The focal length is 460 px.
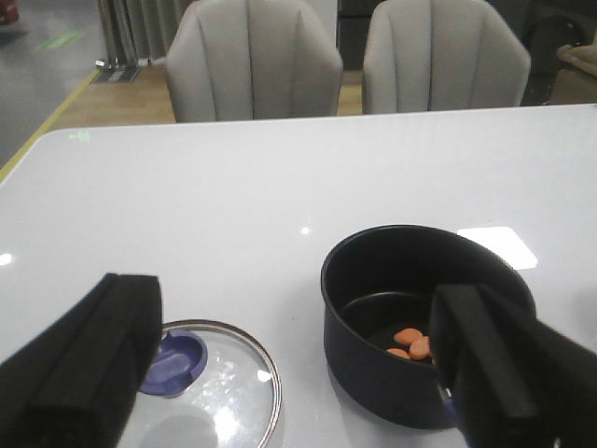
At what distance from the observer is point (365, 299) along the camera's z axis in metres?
0.472

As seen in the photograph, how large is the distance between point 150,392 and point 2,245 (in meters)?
0.350

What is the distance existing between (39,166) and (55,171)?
0.034m

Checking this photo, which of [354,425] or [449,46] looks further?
[449,46]

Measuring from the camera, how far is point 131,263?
0.529m

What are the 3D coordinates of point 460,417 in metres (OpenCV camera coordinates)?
(0.029, 0.039, 0.083)

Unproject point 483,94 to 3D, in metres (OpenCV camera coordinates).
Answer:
(0.535, -0.315, 1.336)

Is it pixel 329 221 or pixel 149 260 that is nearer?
pixel 149 260

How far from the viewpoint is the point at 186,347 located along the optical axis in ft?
1.205

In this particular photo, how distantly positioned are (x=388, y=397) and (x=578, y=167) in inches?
22.81

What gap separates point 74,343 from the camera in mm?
80

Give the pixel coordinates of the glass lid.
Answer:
[209, 391]

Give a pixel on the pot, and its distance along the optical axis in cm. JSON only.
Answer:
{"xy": [410, 322], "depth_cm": 45.2}

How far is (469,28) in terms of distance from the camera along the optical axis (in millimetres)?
1312

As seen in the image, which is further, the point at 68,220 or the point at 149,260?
the point at 68,220

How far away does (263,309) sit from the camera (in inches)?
18.36

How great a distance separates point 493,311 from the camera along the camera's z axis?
8.4cm

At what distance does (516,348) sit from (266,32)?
132.6 cm

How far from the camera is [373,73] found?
123.8 cm
